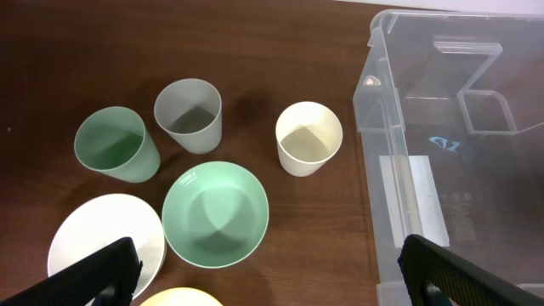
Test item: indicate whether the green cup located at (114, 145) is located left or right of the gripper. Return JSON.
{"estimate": "left"}
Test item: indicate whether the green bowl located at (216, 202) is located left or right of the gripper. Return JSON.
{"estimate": "left"}
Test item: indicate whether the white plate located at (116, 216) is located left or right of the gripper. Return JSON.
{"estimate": "left"}
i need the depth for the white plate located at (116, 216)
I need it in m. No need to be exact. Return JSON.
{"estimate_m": 0.33}
